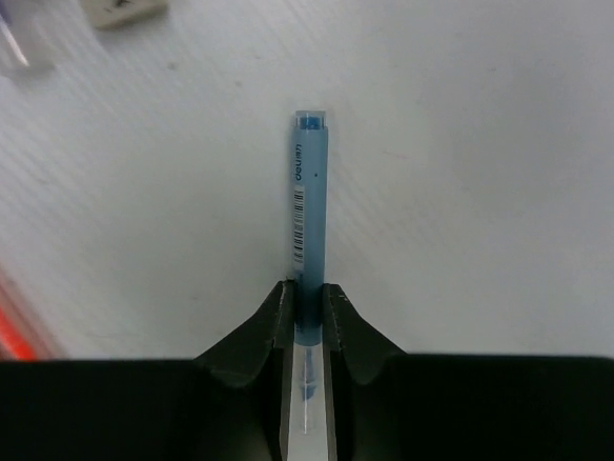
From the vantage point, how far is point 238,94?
5.15 inches

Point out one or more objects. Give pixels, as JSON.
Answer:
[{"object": "blue-capped clear pen", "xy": [310, 194]}]

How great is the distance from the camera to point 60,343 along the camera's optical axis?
14.5cm

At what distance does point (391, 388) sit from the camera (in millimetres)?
38

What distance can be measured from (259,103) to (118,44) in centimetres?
4.4

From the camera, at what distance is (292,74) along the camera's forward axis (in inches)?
5.20

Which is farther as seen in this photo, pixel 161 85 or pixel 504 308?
pixel 504 308

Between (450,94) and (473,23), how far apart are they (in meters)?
0.023

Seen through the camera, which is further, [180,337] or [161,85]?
[180,337]

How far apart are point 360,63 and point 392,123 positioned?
0.023 meters

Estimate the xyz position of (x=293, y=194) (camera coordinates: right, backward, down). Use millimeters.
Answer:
(-5, -144, -12)

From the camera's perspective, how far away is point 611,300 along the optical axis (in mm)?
194

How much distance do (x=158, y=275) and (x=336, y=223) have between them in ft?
0.216

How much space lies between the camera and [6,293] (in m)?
0.135

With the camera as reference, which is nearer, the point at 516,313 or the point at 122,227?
the point at 122,227

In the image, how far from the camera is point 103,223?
0.442 feet

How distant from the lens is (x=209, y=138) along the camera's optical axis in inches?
5.25

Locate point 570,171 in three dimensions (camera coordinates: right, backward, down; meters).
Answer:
(0.106, -0.166, -0.024)
